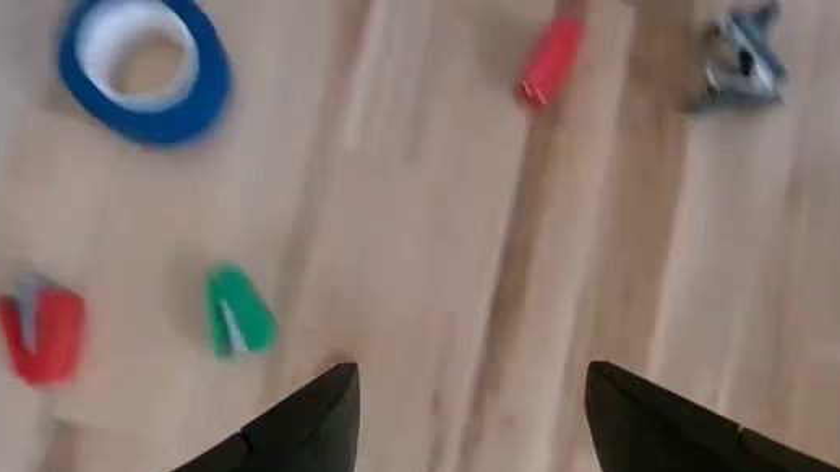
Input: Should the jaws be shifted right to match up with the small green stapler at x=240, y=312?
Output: No
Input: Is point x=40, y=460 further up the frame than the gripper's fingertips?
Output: No
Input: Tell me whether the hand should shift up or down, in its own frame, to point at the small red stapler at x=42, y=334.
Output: Down
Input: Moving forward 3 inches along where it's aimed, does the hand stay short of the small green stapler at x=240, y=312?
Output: Yes
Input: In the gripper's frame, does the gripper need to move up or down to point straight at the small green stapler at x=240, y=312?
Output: Down
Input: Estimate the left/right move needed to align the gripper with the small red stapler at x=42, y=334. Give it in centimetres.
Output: 16.8 centimetres to the left
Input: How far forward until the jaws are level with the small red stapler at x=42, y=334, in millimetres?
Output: Around 95 millimetres
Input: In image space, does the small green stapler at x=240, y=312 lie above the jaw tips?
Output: Yes
